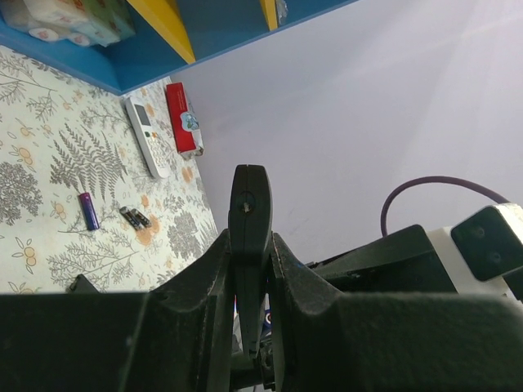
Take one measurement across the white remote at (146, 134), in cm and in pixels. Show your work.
Real span ≈ 14.1 cm
Opposite edges: (132, 98), (163, 177)
Span in pixels = √((163 − 132)² + (177 − 98)²) = 85 px
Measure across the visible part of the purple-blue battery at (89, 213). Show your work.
Real span ≈ 4.2 cm
Opposite edges: (83, 193), (94, 230)
Span in pixels = √((94 − 83)² + (230 − 193)²) = 39 px
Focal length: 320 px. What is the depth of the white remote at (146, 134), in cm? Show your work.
Depth = focal length × real span ÷ span in pixels = 320 × 14.1 ÷ 85 = 53.1 cm
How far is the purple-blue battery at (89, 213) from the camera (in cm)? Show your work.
Depth = focal length × real span ÷ span in pixels = 320 × 4.2 ÷ 39 = 34.5 cm
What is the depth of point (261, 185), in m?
0.103
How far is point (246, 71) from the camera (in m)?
0.879
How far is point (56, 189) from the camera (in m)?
0.323
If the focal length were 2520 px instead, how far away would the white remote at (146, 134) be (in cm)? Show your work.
Depth = focal length × real span ÷ span in pixels = 2520 × 14.1 ÷ 85 = 418.0 cm
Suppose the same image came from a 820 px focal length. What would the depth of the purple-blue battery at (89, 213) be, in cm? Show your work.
Depth = focal length × real span ÷ span in pixels = 820 × 4.2 ÷ 39 = 88.3 cm
